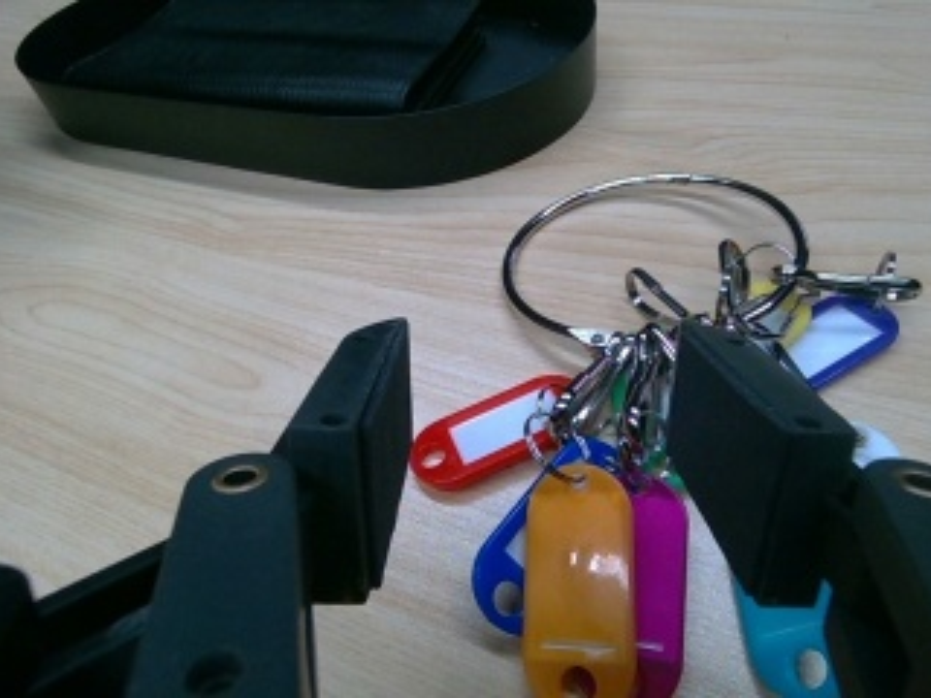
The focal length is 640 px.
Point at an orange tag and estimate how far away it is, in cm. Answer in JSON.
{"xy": [580, 635], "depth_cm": 11.9}
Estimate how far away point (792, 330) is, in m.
0.17
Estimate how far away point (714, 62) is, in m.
0.28
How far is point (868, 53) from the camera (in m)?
0.27
